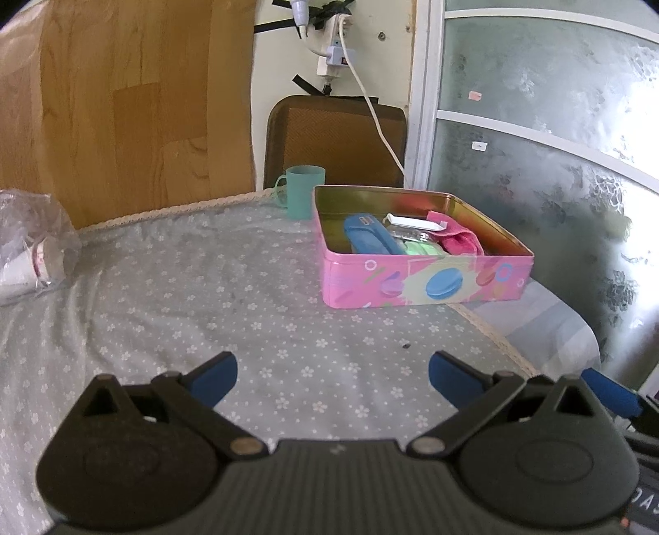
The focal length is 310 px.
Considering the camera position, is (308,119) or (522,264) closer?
(522,264)

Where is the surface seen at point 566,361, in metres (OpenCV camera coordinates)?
(0.284, 0.101, 0.292)

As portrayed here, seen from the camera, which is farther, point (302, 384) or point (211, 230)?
point (211, 230)

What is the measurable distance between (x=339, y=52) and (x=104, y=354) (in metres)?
0.619

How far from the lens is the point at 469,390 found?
10.0 cm

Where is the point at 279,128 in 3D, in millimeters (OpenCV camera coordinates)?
(-114, -295, 534)

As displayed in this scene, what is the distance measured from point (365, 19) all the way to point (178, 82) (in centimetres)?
43.4

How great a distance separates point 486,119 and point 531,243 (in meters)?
0.280

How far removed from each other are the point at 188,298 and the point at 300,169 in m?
0.356

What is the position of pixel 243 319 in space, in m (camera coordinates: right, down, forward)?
(-0.103, 0.043, 0.323)

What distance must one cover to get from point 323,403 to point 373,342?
0.092 metres

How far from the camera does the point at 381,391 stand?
25.4 centimetres

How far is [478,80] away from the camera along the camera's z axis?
513 mm

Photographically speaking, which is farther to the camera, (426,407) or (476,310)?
(476,310)

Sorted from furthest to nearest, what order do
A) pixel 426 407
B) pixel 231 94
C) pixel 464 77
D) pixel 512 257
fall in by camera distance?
pixel 464 77 > pixel 231 94 > pixel 512 257 > pixel 426 407

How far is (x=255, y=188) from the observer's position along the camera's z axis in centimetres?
58.8

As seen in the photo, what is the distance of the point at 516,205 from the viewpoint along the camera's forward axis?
536 millimetres

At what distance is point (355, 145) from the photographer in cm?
63.0

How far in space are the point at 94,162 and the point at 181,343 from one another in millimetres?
394

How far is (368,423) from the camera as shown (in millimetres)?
225

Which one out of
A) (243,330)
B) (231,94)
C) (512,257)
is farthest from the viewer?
(231,94)

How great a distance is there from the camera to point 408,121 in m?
0.669

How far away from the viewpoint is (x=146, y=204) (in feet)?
1.586
